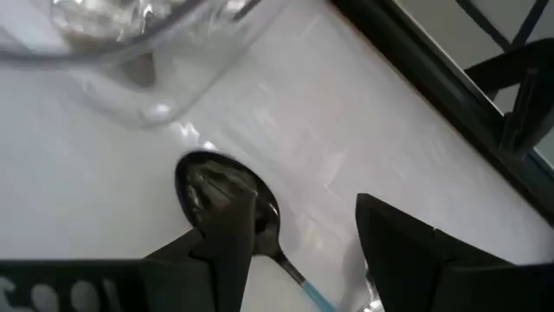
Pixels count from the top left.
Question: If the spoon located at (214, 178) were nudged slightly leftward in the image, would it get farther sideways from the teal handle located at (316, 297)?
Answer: Yes

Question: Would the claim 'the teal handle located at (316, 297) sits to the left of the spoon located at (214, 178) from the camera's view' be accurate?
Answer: No

